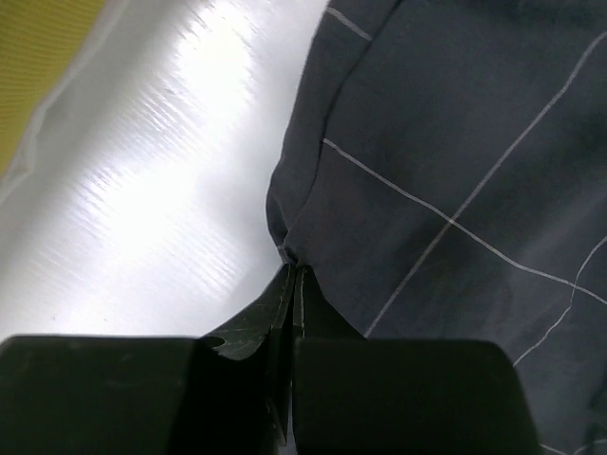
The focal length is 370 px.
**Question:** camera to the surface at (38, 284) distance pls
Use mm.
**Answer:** In this image, the depth of the surface at (38, 284) is roughly 169 mm.

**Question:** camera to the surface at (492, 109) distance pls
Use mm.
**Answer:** In this image, the depth of the surface at (492, 109) is roughly 146 mm.

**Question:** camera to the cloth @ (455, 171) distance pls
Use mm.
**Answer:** In this image, the depth of the cloth @ (455, 171) is roughly 154 mm.

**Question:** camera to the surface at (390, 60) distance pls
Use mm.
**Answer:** In this image, the depth of the surface at (390, 60) is roughly 138 mm.

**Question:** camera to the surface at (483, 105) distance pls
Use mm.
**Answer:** In this image, the depth of the surface at (483, 105) is roughly 146 mm.

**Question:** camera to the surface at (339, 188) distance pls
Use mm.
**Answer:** In this image, the depth of the surface at (339, 188) is roughly 153 mm.

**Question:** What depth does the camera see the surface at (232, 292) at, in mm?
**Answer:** The surface at (232, 292) appears at a camera distance of 178 mm.

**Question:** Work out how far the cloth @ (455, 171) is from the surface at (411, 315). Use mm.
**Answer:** In the real scene, the cloth @ (455, 171) and the surface at (411, 315) are separated by 70 mm, point to point.

